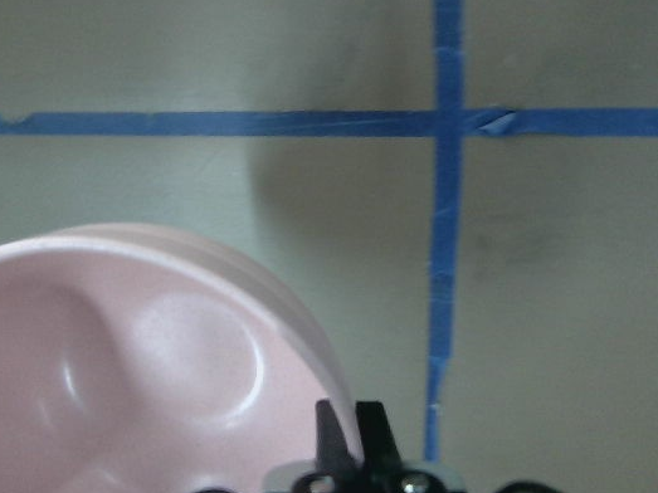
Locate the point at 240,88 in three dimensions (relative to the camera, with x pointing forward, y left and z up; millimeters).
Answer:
(222, 34, 61)

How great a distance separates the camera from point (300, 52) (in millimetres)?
213

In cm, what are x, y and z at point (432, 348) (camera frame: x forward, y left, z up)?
(25.2, -4.4, -4.4)

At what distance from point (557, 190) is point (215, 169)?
13.2cm

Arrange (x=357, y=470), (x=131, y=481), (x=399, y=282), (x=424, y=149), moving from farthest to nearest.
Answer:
(x=399, y=282) → (x=424, y=149) → (x=131, y=481) → (x=357, y=470)

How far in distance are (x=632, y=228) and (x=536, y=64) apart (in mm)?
70

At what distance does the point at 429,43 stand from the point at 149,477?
0.583 ft

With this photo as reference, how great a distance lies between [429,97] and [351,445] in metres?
0.130

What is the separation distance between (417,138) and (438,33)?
1.49 inches

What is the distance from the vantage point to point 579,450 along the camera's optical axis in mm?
259

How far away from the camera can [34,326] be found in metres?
0.180

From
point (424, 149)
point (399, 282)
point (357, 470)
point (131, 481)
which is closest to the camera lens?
point (357, 470)

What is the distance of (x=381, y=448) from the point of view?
0.133 metres

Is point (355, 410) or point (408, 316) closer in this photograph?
point (355, 410)

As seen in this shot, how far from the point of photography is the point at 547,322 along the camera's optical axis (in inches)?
9.38

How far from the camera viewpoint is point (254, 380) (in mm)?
205

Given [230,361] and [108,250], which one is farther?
[230,361]

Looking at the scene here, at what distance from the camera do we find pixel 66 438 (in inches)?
7.43

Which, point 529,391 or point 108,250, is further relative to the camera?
point 529,391

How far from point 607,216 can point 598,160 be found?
0.022 meters

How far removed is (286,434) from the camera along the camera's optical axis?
192mm

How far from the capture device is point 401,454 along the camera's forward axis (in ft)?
0.909

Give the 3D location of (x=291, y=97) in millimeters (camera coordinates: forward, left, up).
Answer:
(220, 14, 57)
